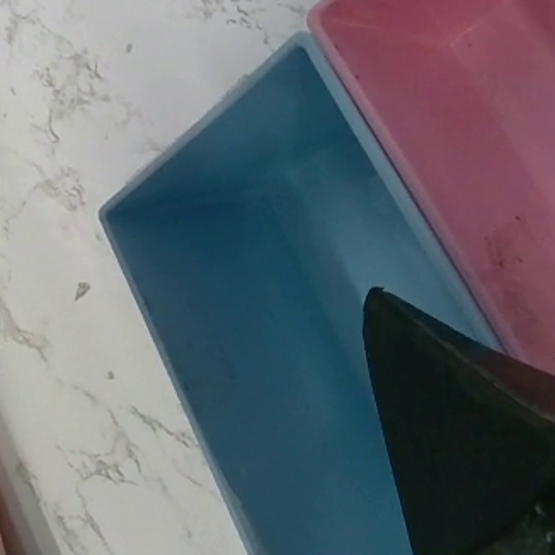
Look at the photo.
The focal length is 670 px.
The gripper's remaining advance to be level with the pink bin at <521, 46> is 0.056 m.
The gripper's remaining advance to be level with the end blue bin at <252, 237> is 0.043 m.
Measured sideways from the fingers, the position of the pink bin at <521, 46> is 0.085 m to the right.
